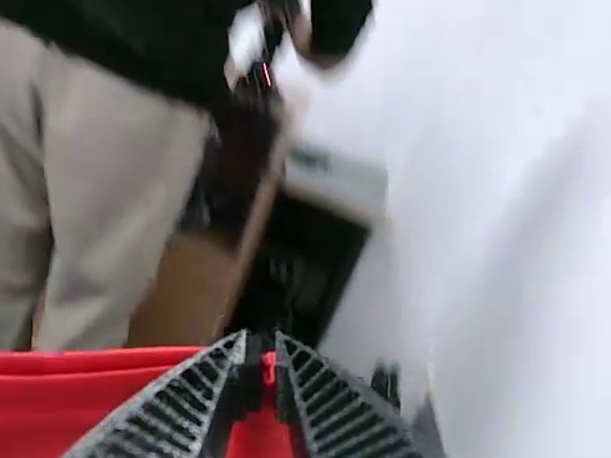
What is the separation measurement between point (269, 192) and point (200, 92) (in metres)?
0.408

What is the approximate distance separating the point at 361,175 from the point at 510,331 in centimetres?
62.4

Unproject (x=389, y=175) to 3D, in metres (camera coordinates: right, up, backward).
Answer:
(0.234, 0.150, -1.596)

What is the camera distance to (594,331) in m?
0.858

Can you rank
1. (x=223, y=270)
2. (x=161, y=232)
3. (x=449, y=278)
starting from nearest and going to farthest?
1. (x=161, y=232)
2. (x=223, y=270)
3. (x=449, y=278)

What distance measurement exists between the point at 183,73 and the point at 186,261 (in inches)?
18.47

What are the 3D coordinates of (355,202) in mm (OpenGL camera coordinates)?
(121, 63, -1374)

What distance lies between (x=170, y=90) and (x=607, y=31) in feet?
2.794

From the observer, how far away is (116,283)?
0.826 m

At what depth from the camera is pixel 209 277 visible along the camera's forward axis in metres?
1.125

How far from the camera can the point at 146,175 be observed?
2.518ft

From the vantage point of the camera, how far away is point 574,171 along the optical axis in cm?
105.3

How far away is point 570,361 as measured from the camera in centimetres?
88.6

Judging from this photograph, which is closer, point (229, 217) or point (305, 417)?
point (305, 417)

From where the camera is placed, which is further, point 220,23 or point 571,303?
point 571,303

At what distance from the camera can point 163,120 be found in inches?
29.11

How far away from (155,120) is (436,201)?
926 mm

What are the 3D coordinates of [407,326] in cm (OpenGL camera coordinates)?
(28.1, -26.7, -155.2)

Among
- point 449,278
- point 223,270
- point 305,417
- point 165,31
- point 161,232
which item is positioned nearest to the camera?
point 305,417

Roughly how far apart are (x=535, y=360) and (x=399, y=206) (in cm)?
68.4

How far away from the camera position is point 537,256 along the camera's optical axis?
1.074 metres

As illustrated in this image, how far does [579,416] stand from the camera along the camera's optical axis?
0.826m

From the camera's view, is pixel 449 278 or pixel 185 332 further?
pixel 449 278
